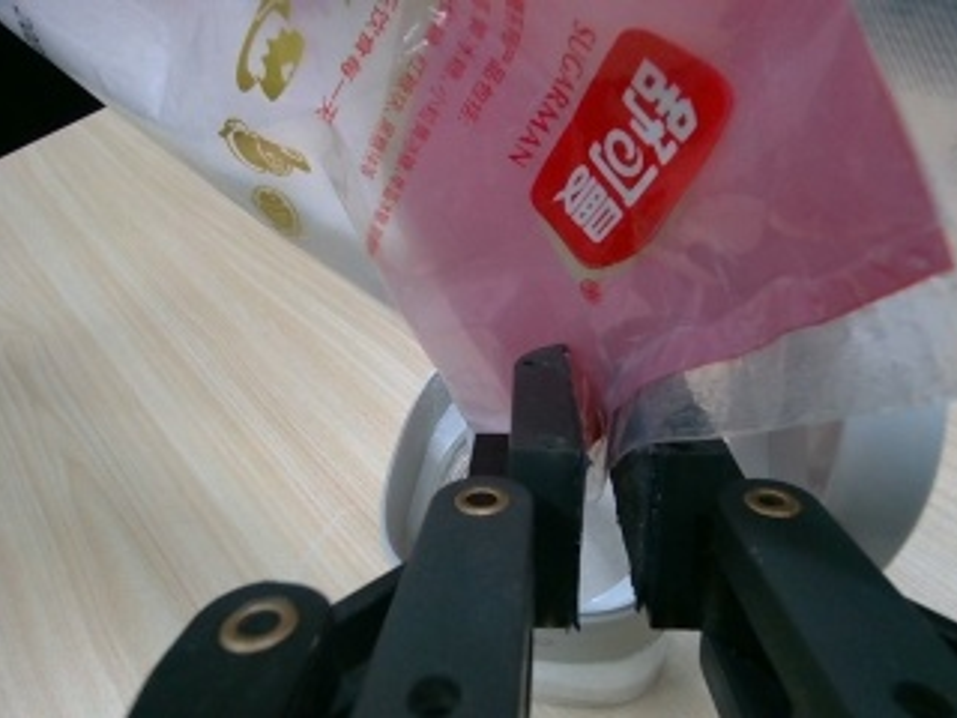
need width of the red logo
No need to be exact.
16 mm.
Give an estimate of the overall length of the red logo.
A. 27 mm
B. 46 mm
A
